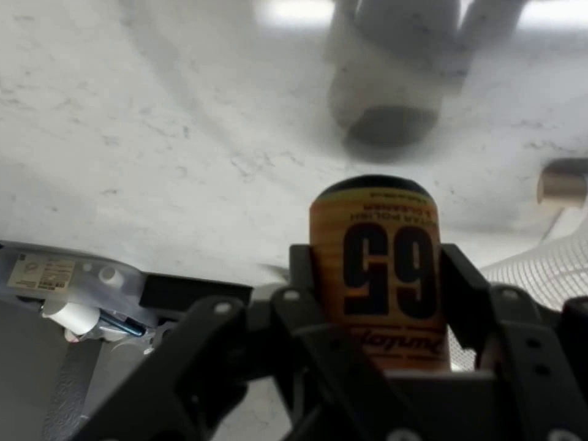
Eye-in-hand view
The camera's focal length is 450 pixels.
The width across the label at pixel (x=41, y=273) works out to 3.3 cm.
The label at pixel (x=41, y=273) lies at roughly 43.0 cm from the camera.
